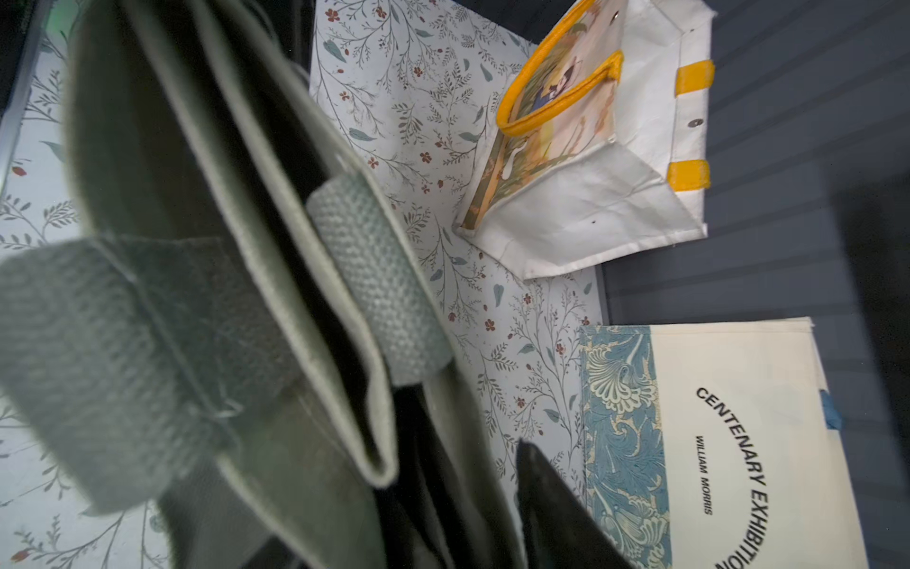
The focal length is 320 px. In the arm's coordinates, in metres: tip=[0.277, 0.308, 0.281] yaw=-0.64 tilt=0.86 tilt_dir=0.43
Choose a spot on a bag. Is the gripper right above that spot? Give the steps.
Bag: pixel (592, 180)
Spot straight below the gripper: (313, 397)
Offset right in the picture: about 0.195 m
Offset up in the picture: about 0.184 m
Picture right, in the arm's axes = (cos(yaw), sin(yaw)) = (cos(-0.64), sin(-0.64)) = (0.802, -0.597)
Picture up, in the arm's axes = (-sin(yaw), cos(yaw)) = (0.597, 0.802)
Move = offset right * picture right + offset up * picture up = 0.195 * (0.802, -0.597) + 0.184 * (0.597, 0.802) = (0.266, 0.031) m
Target = tip + move = (0.277, 0.308) + (0.266, 0.031) = (0.543, 0.339) m
Length of the move = sqrt(0.266^2 + 0.031^2) = 0.268 m
Lined up (within 0.02 m)? 0.268 >= 0.02, so no
